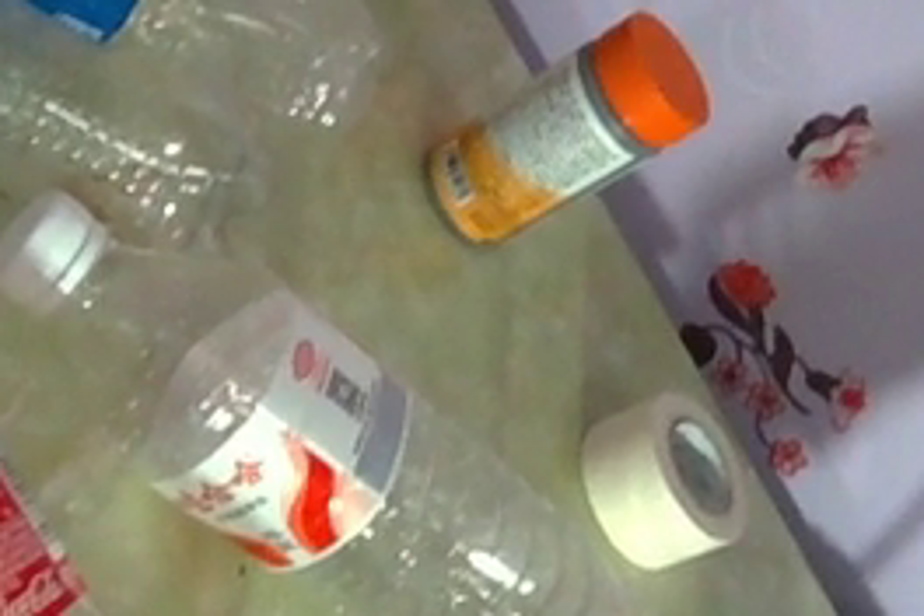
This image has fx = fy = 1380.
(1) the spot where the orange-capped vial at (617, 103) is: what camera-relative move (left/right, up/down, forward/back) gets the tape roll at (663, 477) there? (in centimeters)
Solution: 2.4 left, 14.4 up and 2.4 back
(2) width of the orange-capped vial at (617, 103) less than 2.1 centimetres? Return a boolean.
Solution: false
